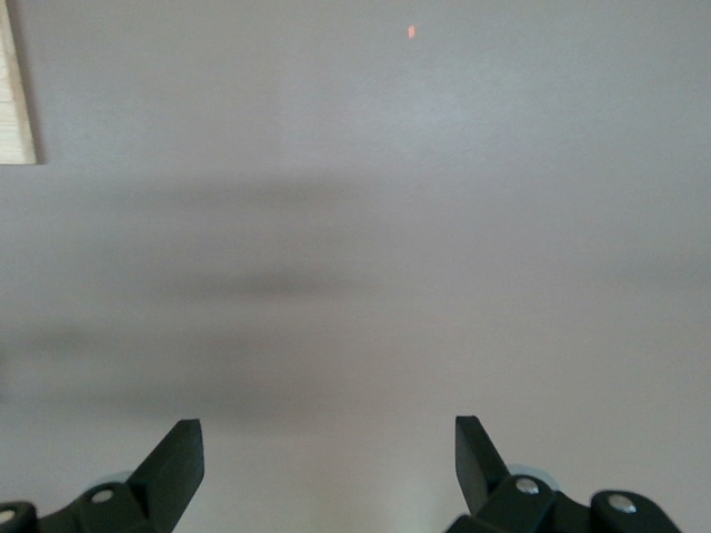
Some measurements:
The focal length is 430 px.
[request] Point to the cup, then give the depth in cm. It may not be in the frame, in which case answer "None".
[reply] None
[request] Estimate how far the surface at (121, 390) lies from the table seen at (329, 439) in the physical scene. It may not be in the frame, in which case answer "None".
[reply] It's about 27.5cm.
